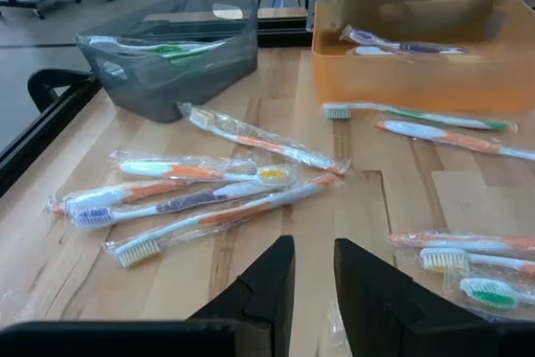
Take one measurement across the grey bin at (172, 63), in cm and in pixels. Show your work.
Actual span ≈ 20.4 cm
Opposite edges: (103, 86), (256, 24)
Span in pixels = √((256 − 103)² + (86 − 24)²) = 165 px
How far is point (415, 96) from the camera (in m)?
0.364
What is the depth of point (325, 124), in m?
0.370
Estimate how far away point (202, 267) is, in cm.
25.2
